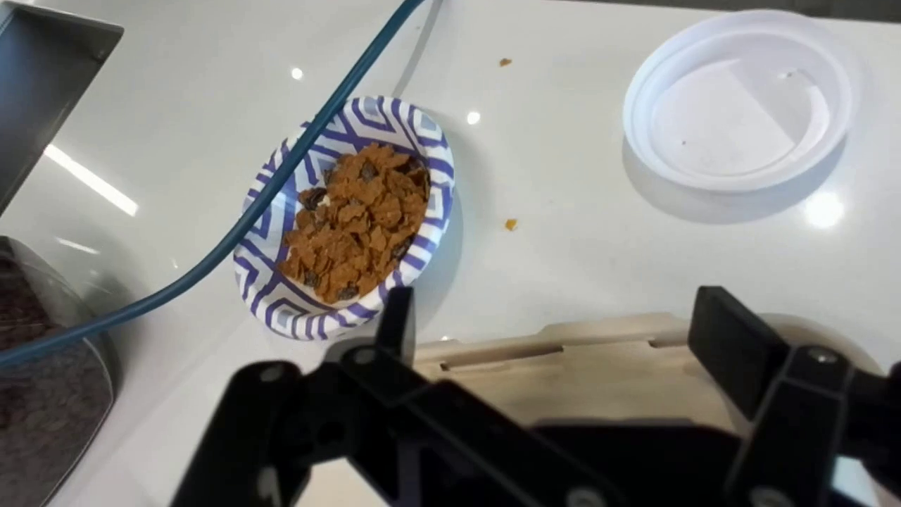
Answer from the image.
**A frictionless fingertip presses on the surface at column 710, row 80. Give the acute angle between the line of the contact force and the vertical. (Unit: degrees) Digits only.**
3

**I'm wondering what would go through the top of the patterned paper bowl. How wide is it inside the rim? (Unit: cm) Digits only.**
13

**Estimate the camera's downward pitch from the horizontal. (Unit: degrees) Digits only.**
55

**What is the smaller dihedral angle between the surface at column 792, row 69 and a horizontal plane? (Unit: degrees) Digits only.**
24

